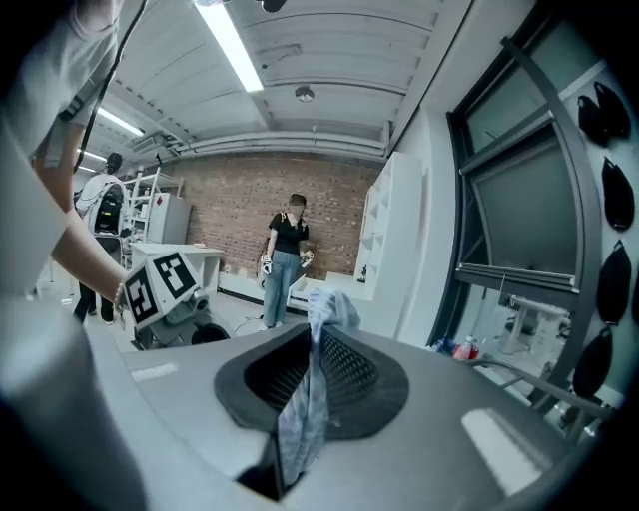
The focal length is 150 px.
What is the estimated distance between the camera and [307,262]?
167.4 centimetres

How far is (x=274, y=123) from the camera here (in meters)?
1.917

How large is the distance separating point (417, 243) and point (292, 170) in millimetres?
2004

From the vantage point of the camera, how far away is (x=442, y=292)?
93.1 centimetres

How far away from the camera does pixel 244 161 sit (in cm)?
227.2

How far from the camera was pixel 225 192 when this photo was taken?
230.6 centimetres

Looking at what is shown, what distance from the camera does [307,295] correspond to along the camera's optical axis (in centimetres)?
107.8

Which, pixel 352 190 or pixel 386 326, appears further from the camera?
pixel 352 190

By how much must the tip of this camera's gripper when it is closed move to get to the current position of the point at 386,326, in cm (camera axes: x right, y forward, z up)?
(53.0, 88.2, -52.4)

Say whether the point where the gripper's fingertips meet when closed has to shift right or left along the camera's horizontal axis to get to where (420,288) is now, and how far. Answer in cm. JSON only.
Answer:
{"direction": "right", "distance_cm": 76.6}

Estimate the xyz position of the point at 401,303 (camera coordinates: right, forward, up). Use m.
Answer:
(0.621, 0.978, -0.399)

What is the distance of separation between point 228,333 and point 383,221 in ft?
3.934

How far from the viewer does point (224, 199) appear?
7.574 ft

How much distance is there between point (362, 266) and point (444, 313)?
3.147 feet

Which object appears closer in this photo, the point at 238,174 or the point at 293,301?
the point at 293,301

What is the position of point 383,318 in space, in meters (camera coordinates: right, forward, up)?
(0.493, 0.991, -0.510)

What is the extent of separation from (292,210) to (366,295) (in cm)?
115.1

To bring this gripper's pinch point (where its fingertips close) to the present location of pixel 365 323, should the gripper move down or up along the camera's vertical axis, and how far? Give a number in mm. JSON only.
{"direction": "down", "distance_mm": 492}

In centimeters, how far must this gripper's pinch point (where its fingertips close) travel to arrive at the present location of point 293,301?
105.3

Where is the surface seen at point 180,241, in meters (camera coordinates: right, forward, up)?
(-2.484, 2.221, 0.144)

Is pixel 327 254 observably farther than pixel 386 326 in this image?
Yes

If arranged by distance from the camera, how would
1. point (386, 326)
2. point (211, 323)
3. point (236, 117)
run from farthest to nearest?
1. point (236, 117)
2. point (386, 326)
3. point (211, 323)

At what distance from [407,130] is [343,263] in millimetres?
1916

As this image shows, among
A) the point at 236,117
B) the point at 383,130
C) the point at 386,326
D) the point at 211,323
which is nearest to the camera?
the point at 211,323

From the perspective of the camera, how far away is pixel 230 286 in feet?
7.418

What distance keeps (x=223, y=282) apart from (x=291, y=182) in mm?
1976

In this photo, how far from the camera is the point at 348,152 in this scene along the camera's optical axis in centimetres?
194.9
